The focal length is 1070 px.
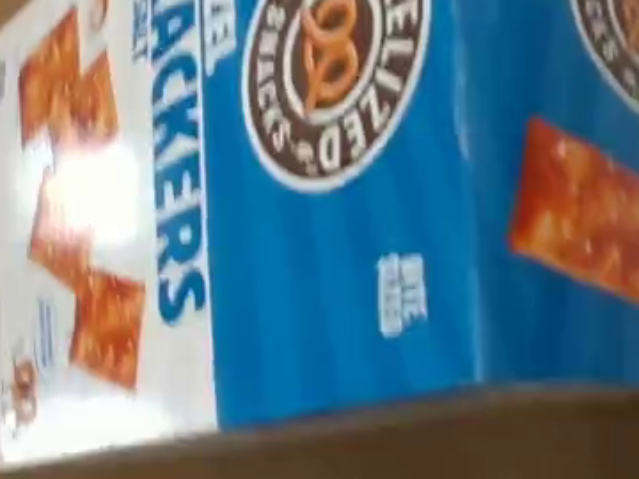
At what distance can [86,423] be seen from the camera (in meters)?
0.28

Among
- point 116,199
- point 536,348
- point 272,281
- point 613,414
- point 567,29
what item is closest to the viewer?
point 536,348

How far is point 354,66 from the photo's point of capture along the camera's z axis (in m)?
0.20

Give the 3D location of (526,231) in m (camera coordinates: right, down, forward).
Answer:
(0.034, -0.001, 0.172)

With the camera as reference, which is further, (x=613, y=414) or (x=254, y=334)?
(x=613, y=414)

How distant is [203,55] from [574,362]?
118mm

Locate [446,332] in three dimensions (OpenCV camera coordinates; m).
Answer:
(0.020, 0.015, 0.171)

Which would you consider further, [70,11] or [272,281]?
[70,11]

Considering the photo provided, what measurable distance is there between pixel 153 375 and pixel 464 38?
0.375ft

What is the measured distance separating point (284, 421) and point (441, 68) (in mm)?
78

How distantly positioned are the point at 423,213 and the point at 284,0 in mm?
67

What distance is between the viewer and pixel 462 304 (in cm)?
16.9

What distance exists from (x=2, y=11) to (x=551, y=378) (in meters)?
0.27

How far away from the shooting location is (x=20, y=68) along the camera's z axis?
335 mm

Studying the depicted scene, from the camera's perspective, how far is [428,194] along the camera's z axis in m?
0.18

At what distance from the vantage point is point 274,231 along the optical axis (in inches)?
8.46

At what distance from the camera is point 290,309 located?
0.21m

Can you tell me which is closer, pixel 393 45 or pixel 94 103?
pixel 393 45

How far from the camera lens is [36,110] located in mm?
319

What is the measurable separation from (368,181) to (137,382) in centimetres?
9.2

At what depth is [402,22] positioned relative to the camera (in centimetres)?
19.2

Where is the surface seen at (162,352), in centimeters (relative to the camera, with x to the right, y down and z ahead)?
(-3.6, 2.6, 24.7)

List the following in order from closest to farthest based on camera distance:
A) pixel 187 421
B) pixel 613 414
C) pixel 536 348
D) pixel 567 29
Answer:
1. pixel 536 348
2. pixel 567 29
3. pixel 187 421
4. pixel 613 414
